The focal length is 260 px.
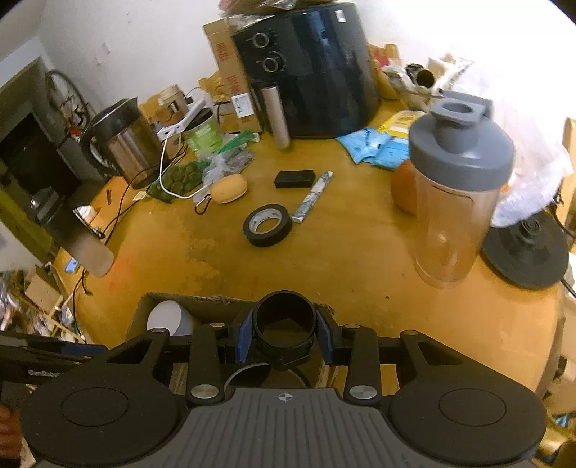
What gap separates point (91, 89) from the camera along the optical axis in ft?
4.411

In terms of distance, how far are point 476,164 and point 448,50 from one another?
1.884 ft

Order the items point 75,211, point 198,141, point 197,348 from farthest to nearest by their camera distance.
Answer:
point 198,141
point 75,211
point 197,348

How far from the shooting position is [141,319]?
0.958 feet

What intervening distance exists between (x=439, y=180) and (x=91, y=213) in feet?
3.045

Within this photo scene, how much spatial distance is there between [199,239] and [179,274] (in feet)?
0.246

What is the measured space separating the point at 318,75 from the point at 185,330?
18.68 inches

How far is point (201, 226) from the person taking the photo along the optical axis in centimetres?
48.3

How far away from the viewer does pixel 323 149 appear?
1.705 feet

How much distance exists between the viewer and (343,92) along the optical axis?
454 mm

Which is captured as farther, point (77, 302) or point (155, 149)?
point (155, 149)

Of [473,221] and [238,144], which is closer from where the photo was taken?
[473,221]

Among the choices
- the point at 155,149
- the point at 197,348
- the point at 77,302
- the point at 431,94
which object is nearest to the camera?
the point at 197,348

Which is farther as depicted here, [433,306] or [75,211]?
[75,211]

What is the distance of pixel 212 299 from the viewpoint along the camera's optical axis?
0.884 ft

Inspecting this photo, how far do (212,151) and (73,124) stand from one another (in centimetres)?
208.4

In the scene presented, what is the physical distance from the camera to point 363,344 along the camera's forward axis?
86mm

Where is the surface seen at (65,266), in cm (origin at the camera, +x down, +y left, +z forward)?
(4.6, 64.7, 60.3)

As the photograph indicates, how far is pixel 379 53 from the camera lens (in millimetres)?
561

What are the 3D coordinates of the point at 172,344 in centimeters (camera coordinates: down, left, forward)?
(3.5, 4.1, 9.0)

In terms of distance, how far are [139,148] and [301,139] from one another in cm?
46.8

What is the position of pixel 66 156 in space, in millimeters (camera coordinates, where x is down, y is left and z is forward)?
(-1519, 3508, 3088)

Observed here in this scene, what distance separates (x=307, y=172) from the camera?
17.93 inches
